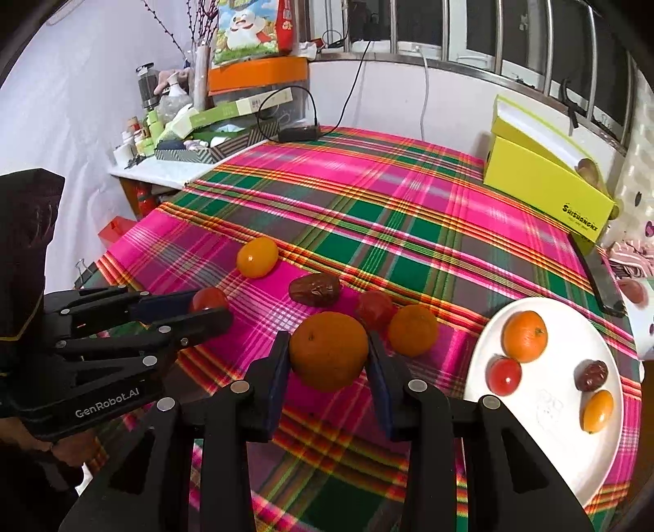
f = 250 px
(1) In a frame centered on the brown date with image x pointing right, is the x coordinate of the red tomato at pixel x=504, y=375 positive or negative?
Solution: positive
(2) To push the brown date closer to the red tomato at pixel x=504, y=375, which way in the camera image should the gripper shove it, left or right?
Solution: right
